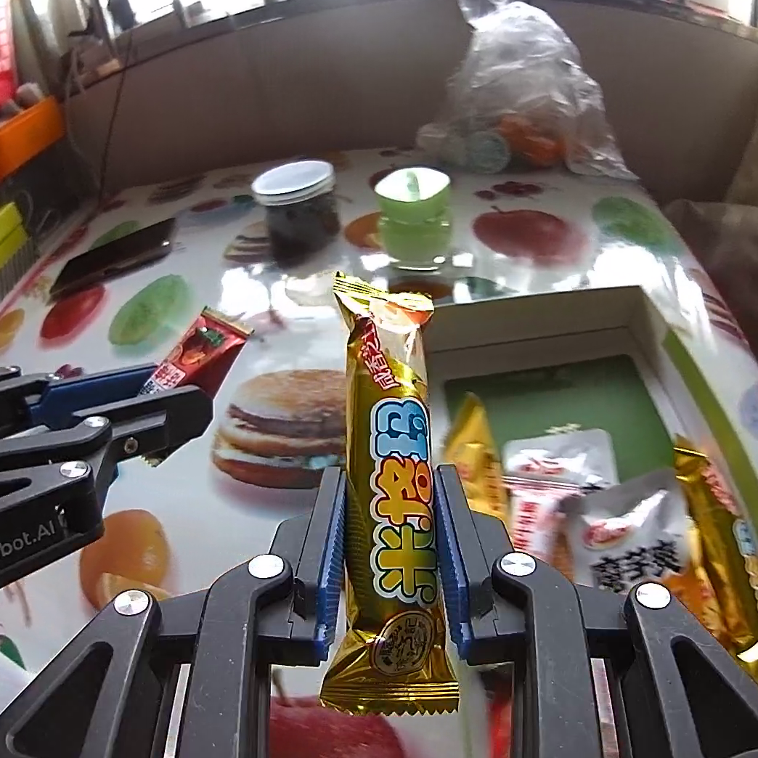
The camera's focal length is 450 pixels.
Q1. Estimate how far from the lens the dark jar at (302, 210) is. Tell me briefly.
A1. I'd say 348 millimeters.

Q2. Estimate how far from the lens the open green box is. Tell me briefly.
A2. I'd say 184 millimeters.

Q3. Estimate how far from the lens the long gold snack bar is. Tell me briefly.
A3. I'd say 107 millimeters.

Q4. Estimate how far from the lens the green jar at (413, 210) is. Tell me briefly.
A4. I'd say 294 millimeters.

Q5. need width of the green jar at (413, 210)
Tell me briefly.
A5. Just about 53 millimeters.

